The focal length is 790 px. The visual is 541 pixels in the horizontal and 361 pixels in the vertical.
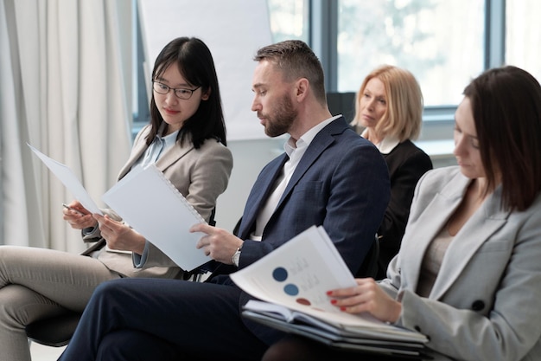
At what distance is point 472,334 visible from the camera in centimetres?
156

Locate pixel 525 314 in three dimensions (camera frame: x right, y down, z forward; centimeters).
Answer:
(50, 26, 154)

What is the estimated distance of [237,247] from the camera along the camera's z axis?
212 centimetres

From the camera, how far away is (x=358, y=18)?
5086mm

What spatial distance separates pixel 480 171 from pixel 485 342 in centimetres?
36

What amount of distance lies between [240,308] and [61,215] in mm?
2141

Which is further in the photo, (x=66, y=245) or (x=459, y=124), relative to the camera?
(x=66, y=245)

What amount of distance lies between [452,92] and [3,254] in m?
3.85

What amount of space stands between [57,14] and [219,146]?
170 centimetres

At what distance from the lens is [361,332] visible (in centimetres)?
150

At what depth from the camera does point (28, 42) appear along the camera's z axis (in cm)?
382

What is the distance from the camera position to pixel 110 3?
3953 millimetres

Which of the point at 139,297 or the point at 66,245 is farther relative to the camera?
the point at 66,245

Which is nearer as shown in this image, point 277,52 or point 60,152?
point 277,52

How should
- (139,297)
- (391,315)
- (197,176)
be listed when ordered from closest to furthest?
(391,315) < (139,297) < (197,176)

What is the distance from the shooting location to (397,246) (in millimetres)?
2967

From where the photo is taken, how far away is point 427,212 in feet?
6.04

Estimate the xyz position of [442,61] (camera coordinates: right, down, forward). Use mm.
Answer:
(1195, -826, 5465)

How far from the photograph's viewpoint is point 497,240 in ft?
5.28

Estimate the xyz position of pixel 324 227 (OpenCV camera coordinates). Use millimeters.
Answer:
(140, 121, 2045)

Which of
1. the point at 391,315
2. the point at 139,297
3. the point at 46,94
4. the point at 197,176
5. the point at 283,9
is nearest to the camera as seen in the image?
the point at 391,315

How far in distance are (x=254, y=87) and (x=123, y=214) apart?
1.86 ft

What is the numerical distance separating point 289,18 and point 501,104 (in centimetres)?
337
